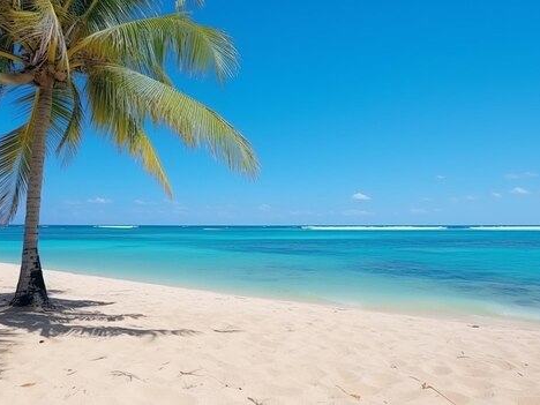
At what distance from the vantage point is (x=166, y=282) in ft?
44.8

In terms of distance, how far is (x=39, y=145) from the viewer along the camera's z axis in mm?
6148

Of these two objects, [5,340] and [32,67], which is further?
[32,67]

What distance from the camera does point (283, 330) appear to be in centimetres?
567

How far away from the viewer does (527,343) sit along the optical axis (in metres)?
5.67

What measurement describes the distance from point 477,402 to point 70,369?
340 centimetres

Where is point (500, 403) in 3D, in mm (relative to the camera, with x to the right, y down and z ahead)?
(1827, 1600, 3479)

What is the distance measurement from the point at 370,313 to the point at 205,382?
527 centimetres

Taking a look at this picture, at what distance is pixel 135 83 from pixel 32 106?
114 inches

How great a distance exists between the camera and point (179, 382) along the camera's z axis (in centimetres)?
347

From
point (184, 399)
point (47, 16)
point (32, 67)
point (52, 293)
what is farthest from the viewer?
point (52, 293)

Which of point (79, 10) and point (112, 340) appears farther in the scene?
point (79, 10)

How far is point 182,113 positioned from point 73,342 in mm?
3147

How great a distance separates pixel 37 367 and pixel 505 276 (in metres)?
16.2

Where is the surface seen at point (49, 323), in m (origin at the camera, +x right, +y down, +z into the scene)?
(-2.83, 1.55, 5.23)

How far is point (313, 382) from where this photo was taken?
370cm

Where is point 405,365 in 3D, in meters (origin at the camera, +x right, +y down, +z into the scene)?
(1.36, 1.64, 4.34)

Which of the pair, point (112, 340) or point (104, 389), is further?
point (112, 340)

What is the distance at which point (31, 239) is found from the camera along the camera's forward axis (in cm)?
615

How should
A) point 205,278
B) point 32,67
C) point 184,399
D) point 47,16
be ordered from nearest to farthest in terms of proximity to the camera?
point 184,399, point 47,16, point 32,67, point 205,278

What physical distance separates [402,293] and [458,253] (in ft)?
63.4

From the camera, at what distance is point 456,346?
5260 millimetres

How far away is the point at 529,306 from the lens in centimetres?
1003
